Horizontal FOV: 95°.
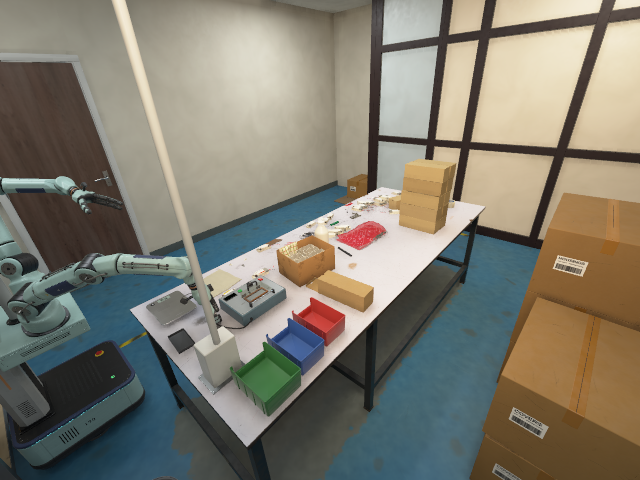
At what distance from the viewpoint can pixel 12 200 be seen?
246.5 centimetres

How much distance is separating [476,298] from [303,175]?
331.6cm

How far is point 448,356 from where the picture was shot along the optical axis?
6.707 feet

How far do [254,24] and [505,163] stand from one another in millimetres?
3374

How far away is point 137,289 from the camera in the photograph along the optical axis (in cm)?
294.1

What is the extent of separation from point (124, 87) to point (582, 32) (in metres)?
4.094

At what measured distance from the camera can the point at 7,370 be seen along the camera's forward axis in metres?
1.346

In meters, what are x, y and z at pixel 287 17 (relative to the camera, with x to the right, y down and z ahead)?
(-0.434, -2.970, 3.926)

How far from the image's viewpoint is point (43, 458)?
146.7 centimetres

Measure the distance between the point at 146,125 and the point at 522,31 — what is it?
373.1 cm

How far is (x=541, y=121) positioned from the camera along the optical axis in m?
2.844

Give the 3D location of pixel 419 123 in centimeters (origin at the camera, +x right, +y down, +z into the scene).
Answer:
(123.1, -144.1, 363.9)

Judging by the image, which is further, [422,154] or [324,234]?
[422,154]

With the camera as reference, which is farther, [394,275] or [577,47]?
[577,47]

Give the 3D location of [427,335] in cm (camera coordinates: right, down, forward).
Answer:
(81.2, 72.2, 222.3)

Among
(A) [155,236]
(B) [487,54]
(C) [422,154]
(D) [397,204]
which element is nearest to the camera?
(D) [397,204]

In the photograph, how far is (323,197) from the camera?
512.6 cm

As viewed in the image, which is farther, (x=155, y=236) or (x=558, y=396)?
(x=155, y=236)

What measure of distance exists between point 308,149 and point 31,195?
3470mm

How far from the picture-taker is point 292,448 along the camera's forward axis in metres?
1.570

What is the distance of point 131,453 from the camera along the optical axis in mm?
1587

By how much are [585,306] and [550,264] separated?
24.1 cm

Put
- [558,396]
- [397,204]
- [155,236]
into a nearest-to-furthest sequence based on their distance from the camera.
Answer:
[558,396] < [397,204] < [155,236]
